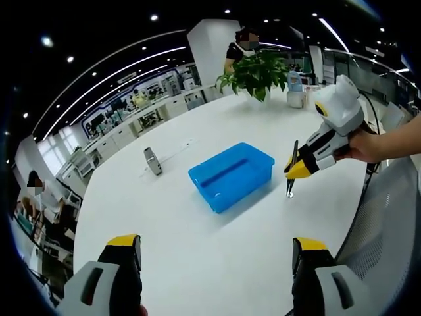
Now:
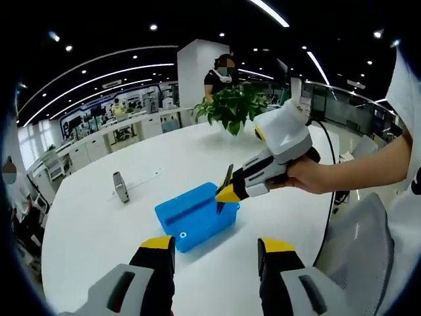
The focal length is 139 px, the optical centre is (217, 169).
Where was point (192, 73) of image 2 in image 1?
[207, 52]
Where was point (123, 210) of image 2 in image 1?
[157, 181]
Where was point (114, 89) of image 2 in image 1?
[131, 82]
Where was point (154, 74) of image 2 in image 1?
[168, 59]
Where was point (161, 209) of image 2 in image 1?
[195, 171]
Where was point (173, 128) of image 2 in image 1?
[199, 104]
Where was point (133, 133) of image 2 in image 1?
[159, 118]
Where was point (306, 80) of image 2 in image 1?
[325, 48]
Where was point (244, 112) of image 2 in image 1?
[268, 78]
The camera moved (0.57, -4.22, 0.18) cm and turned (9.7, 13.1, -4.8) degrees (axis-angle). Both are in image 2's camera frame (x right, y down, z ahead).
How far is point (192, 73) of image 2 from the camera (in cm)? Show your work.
Match in image 1: (207, 52)
Lens distortion: too large to triangulate
Depth by eye ≈ 244.9 cm
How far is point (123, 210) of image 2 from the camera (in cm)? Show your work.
Match in image 1: (157, 181)
Lens distortion: too large to triangulate
Depth by eye ≈ 34.7 cm
